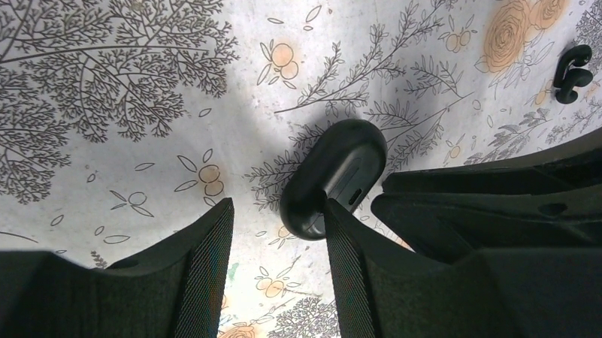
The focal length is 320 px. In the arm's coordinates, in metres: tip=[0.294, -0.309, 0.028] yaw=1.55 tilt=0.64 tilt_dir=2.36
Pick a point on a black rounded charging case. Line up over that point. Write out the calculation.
Black rounded charging case: pixel (337, 165)
Spot straight below the gripper: (266, 187)
Offset right in the image: about 0.027 m
Offset up in the image: about 0.015 m
Image right, in the arm's axes = (cos(yaw), sin(yaw)) = (cos(1.55), sin(1.55)) = (0.021, 1.000)
Image up, in the arm's axes = (-sin(yaw), cos(yaw)) = (-1.000, 0.021)
Move = offset right * image right + offset up * image up = 0.027 * (0.021, 1.000) + 0.015 * (-1.000, 0.021) = (-0.014, 0.027) m
Goal = tip + move = (0.294, -0.309) + (-0.014, 0.027) = (0.280, -0.282) m
Length of the move = sqrt((-0.014)^2 + 0.027^2) = 0.030 m
Lined up to begin with (within 0.02 m)? 0.030 >= 0.02, so no
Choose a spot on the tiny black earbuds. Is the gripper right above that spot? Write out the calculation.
Tiny black earbuds: pixel (571, 75)
Spot straight below the gripper: (266, 187)
Offset right in the image: about 0.238 m
Offset up in the image: about 0.040 m
Image right, in the arm's axes = (cos(yaw), sin(yaw)) = (cos(1.55), sin(1.55)) = (0.021, 1.000)
Image up, in the arm's axes = (-sin(yaw), cos(yaw)) = (-1.000, 0.021)
Move = offset right * image right + offset up * image up = 0.238 * (0.021, 1.000) + 0.040 * (-1.000, 0.021) = (-0.035, 0.239) m
Goal = tip + move = (0.294, -0.309) + (-0.035, 0.239) = (0.259, -0.070) m
Length of the move = sqrt((-0.035)^2 + 0.239^2) = 0.242 m
Lined up (within 0.02 m)? 0.242 >= 0.02, so no
